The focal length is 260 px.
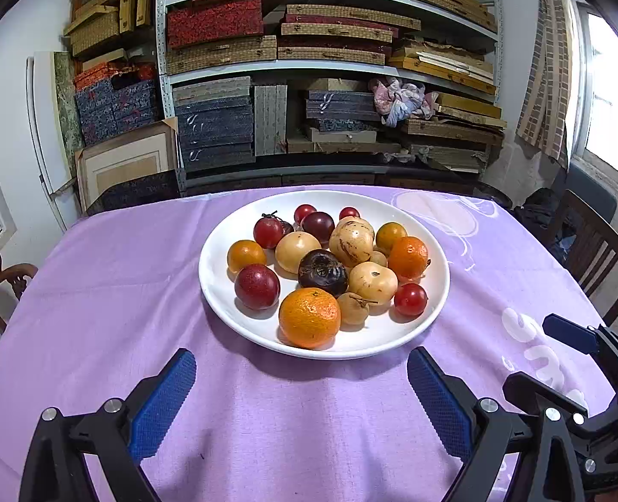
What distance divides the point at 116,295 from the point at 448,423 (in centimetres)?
33.9

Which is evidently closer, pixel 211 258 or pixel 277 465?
pixel 277 465

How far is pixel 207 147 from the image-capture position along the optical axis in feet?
4.085

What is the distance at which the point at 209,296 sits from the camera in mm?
210

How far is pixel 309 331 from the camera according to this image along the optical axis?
18.2 cm

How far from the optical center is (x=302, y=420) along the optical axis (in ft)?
0.528

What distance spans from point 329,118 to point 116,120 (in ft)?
3.852

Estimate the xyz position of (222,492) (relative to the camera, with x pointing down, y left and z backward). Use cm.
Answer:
(15.7, 5.7, -11.1)

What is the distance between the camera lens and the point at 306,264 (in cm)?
23.9

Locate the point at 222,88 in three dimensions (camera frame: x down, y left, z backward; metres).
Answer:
(-0.819, 0.417, -1.075)

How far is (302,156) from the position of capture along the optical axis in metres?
1.372

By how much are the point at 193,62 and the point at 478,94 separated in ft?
5.138

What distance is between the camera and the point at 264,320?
0.222 m

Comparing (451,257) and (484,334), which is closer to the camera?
(484,334)

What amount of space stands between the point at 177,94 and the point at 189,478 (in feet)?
4.747

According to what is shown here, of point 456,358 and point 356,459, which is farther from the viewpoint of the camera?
point 456,358

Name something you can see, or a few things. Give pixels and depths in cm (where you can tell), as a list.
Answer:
- dark chair (597, 245)
- purple tablecloth (87, 305): 23.6 cm

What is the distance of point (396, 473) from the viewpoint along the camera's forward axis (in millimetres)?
126
